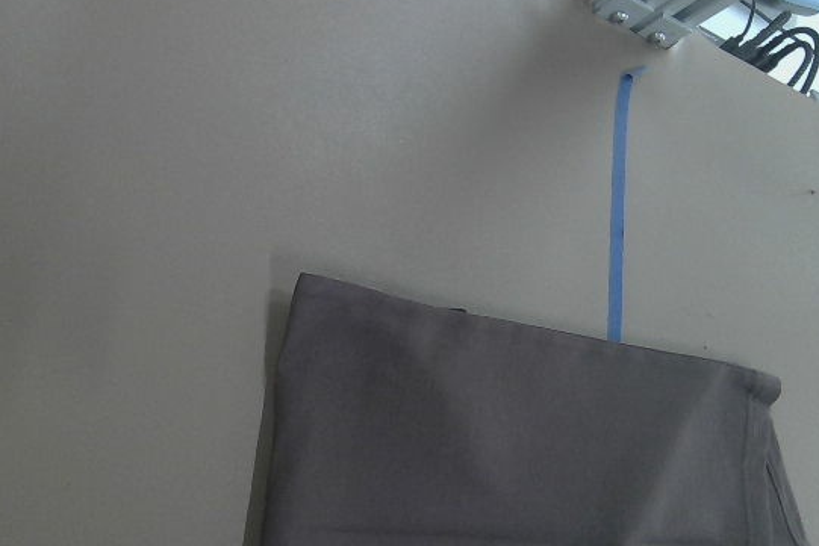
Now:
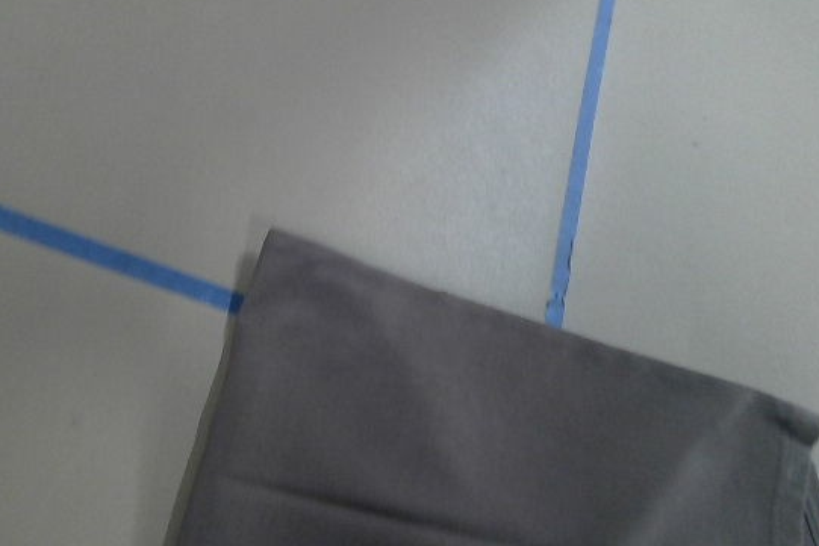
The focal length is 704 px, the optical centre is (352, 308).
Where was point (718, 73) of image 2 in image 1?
[715, 259]
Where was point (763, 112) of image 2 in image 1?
[755, 291]
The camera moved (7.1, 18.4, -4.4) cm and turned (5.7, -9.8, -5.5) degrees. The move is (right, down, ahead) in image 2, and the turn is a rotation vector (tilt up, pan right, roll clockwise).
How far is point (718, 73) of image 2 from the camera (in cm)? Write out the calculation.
Match in image 1: (715, 259)
Lens distortion: small
Without the rotation = (715, 259) rotated by (-5.7, 9.8, 5.5) degrees = (884, 373)
Parallax in y = 373 − 73 = 300 px
Pixels from centre = 373 − 308 = 65 px
Depth = (focal length × move down − pixels from centre × move ahead) ÷ parallax = (704 × 18.4 − 65 × (-4.4)) ÷ 300 = (12953.6 − (-286)) ÷ 300 = 13239.6 ÷ 300 = 44.1 cm
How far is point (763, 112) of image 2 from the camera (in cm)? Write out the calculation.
Match in image 1: (755, 291)
Lens distortion: small
Without the rotation = (755, 291) rotated by (-5.7, 9.8, 5.5) degrees = (933, 414)
Parallax in y = 414 − 112 = 302 px
Pixels from centre = 414 − 308 = 106 px
Depth = (focal length × move down − pixels from centre × move ahead) ÷ parallax = (704 × 18.4 − 106 × (-4.4)) ÷ 302 = (12953.6 − (-466.4)) ÷ 302 = 13420 ÷ 302 = 44.4 cm
